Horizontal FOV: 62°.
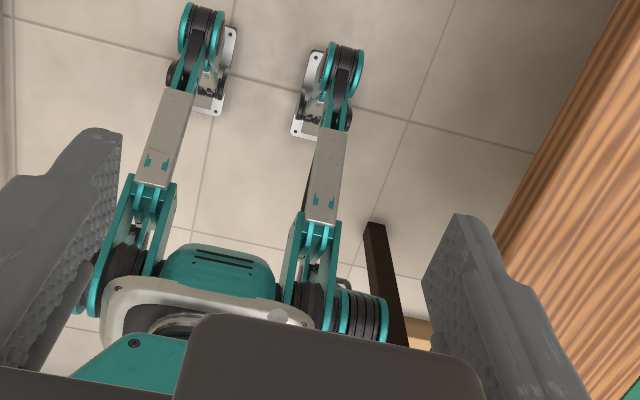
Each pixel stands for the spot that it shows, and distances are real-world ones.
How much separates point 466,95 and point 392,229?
404mm

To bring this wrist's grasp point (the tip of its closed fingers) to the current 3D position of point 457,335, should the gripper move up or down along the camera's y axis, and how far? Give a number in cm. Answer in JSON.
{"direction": "down", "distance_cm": 3.1}

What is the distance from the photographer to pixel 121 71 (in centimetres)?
121.1

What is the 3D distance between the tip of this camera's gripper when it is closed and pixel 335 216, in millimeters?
491

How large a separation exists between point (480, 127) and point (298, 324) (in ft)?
2.973

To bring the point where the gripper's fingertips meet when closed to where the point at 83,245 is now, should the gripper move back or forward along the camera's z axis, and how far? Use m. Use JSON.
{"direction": "back", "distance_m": 0.031}

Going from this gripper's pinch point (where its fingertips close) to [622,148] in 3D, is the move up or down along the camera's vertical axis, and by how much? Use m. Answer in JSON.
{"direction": "up", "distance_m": 0.054}

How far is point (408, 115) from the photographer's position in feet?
4.177

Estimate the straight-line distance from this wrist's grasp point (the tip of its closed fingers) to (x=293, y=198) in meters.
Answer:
1.234

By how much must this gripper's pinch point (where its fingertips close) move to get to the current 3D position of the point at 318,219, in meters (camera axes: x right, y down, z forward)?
(0.009, 0.019, 0.481)

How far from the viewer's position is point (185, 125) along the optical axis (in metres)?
0.657

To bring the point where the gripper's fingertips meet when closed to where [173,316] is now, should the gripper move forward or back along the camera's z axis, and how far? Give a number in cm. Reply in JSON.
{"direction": "forward", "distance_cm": 35.6}

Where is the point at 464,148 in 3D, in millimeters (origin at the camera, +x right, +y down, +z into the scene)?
(355, -127, 1320)

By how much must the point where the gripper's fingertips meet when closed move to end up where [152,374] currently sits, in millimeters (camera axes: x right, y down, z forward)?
(-112, 123, 234)

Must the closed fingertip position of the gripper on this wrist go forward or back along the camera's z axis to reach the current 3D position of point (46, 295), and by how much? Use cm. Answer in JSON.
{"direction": "back", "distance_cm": 5.0}

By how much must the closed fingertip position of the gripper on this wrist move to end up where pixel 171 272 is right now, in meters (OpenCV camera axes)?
(-0.140, 0.069, 0.385)

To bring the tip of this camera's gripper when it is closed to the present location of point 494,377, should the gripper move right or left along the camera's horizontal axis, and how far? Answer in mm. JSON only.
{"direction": "right", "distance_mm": 48}

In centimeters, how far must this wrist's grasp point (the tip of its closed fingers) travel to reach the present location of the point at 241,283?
40.7

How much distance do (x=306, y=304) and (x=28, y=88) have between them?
0.987 m

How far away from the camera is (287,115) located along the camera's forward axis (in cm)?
127.0
